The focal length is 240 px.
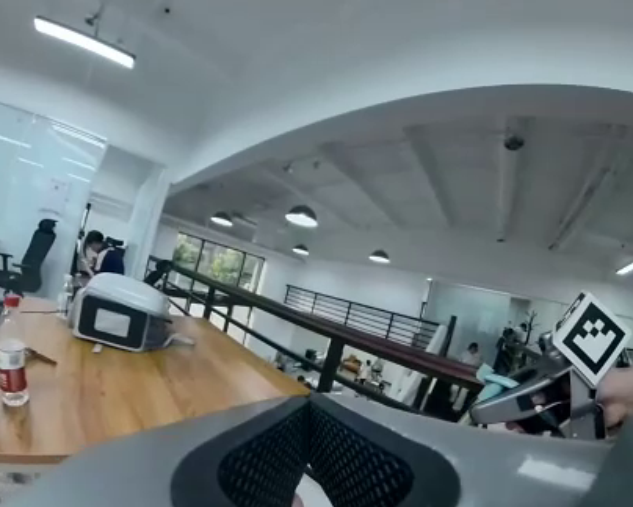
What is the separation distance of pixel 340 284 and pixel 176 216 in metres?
5.292

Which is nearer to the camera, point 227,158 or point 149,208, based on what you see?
point 227,158

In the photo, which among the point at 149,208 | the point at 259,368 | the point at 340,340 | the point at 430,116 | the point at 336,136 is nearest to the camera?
the point at 259,368

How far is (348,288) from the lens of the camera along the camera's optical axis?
24.404 feet

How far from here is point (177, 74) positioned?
2700mm

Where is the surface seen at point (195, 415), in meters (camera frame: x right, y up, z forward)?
(-0.302, -0.399, 0.469)

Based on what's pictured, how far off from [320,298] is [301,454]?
7995 mm

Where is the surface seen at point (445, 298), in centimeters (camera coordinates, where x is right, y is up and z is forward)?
(365.4, -121.3, 615.9)

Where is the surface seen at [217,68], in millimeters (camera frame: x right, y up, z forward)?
(-1247, 2419, 2528)

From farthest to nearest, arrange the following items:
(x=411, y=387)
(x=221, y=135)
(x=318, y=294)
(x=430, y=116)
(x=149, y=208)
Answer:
(x=318, y=294), (x=411, y=387), (x=149, y=208), (x=221, y=135), (x=430, y=116)

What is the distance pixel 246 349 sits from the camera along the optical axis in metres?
1.056

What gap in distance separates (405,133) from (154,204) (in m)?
3.803

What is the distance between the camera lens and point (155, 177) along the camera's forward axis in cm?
335.7

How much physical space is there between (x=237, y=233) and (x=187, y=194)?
70.39 inches

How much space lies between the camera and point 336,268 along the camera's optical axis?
7843 mm

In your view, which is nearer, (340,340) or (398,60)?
(340,340)

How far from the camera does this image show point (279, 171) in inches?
196.86

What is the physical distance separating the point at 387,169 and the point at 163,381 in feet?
14.955

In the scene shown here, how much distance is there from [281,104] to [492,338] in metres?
6.811

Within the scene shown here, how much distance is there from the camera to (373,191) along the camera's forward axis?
518.9cm

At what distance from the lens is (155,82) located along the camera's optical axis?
2.748 m

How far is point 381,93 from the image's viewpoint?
119.5 cm

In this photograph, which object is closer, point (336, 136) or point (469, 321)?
point (336, 136)
